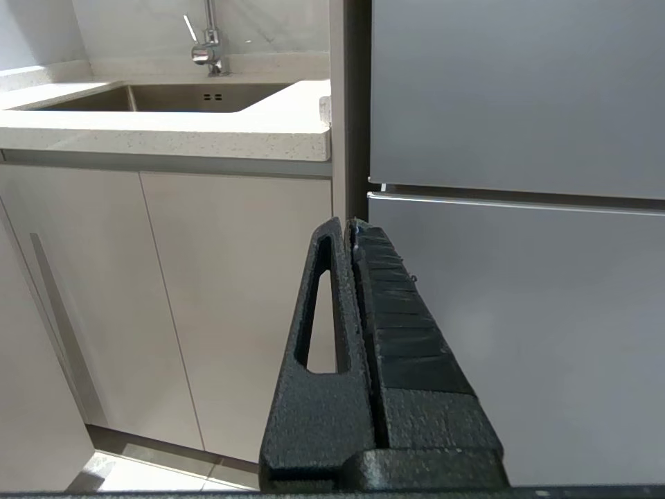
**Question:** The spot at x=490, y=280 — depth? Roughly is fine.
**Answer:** 55 centimeters

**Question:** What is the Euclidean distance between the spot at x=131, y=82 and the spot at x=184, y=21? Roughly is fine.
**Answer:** 21 centimeters

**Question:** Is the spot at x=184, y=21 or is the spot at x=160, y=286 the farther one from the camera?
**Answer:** the spot at x=184, y=21

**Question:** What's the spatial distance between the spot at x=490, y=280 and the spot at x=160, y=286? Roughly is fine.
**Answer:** 55 centimeters

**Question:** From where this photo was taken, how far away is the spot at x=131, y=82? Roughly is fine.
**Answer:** 112 centimeters

